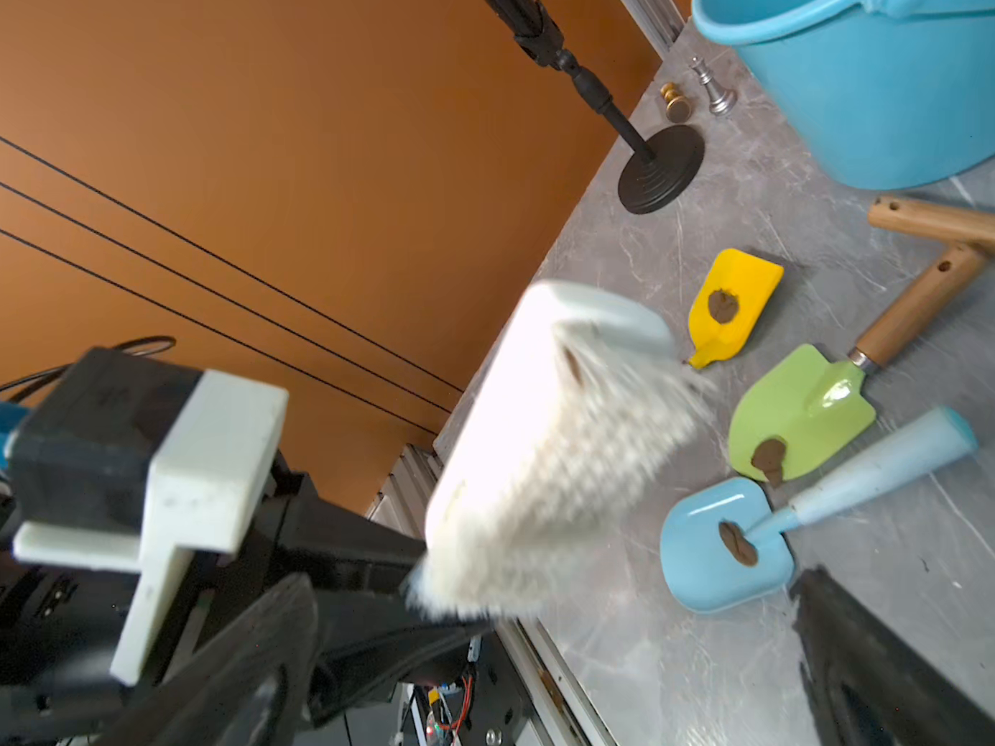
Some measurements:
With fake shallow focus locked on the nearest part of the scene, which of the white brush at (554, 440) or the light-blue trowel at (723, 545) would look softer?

the light-blue trowel

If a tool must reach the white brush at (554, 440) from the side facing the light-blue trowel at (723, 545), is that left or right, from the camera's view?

right

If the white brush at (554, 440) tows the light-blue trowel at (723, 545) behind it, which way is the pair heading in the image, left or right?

left

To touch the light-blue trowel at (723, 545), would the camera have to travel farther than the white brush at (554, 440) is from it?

yes

